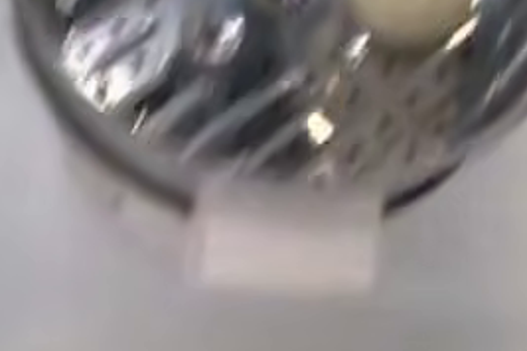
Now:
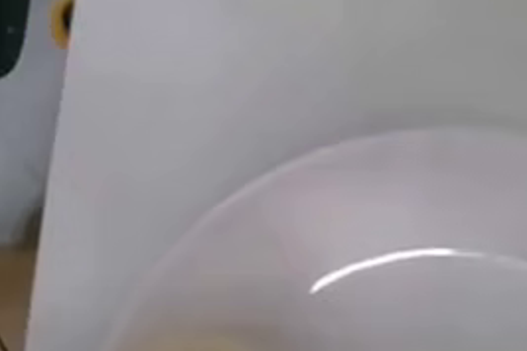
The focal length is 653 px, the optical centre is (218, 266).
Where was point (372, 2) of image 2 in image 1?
[86, 348]
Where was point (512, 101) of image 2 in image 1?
out of view
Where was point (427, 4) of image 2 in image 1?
[122, 350]
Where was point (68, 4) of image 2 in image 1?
out of view
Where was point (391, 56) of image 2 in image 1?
out of view
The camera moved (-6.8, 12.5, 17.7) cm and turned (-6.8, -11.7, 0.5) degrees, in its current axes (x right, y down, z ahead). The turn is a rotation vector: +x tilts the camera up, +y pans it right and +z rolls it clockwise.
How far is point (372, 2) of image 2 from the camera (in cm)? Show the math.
Same point in image 1: (86, 348)
Lens distortion: small
With the camera's turn undone = (86, 348) rotated by (6.8, 11.7, -0.5) degrees = (222, 270)
Disparity in y = 270 - 2 = 268 px
Pixels from centre = 270 - 266 = 4 px
Depth = (focal length * move down - pixels from centre * move ahead) / disparity = (653 * 12.5 - 4 * 17.7) / 268 = (8162.5 - 70.8) / 268 = 8091.7 / 268 = 30.2 cm
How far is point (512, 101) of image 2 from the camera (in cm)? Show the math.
Same point in image 1: out of view, so can't triangulate
Depth ≈ 29.4 cm
